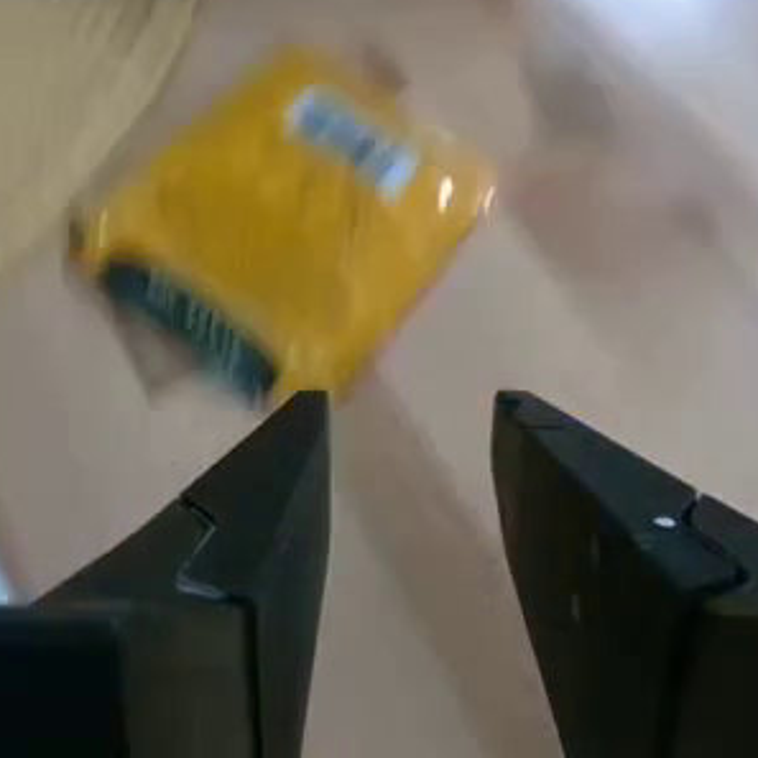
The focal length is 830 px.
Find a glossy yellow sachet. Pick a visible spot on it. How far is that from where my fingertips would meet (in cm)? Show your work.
Where the fingertips would meet: pixel (431, 439), depth ≈ 10.9 cm
Glossy yellow sachet: pixel (271, 238), depth ≈ 17.1 cm
Ahead = object depth − fingertip depth = 17.1 − 10.9 = 6.2 cm
Right of the fingertips ≈ -2.7 cm
Down from the fingertips ≈ -3.1 cm
Distance = √(ahead² + right² + down²) = √(6.2² + (-2.7)² + (-3.1)²) = 7.4 cm
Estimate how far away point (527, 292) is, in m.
0.178
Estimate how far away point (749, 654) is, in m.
0.054
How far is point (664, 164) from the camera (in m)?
0.197
